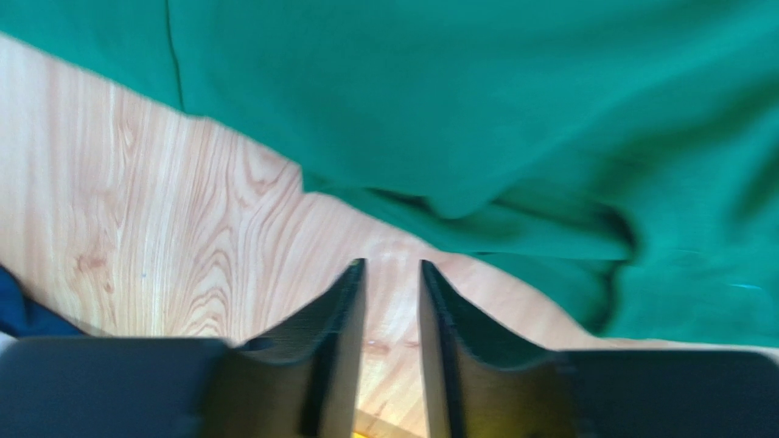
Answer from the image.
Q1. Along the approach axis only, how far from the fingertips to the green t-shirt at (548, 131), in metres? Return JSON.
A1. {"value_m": 0.04}

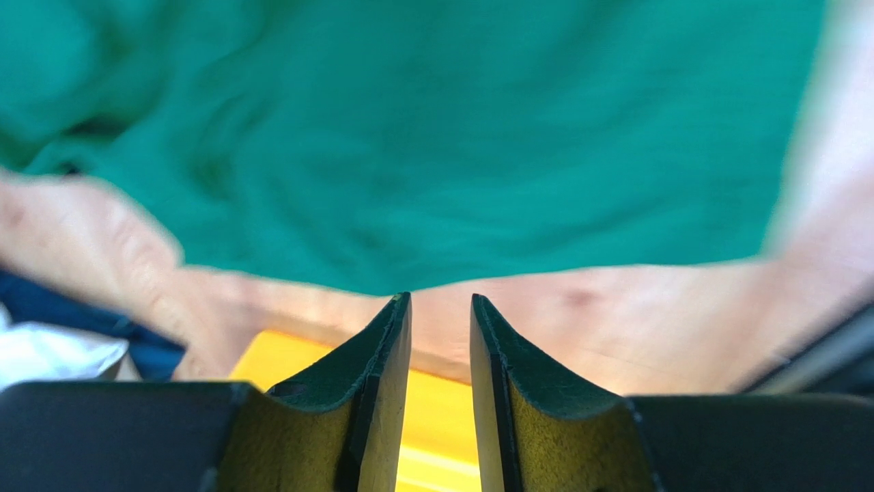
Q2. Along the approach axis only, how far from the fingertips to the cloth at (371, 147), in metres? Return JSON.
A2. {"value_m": 0.07}

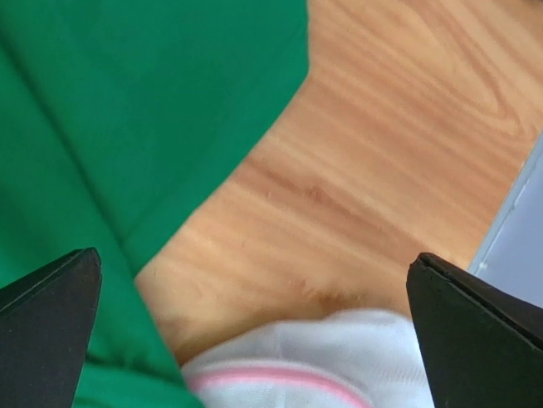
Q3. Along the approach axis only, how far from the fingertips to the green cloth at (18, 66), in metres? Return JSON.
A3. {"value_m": 0.12}

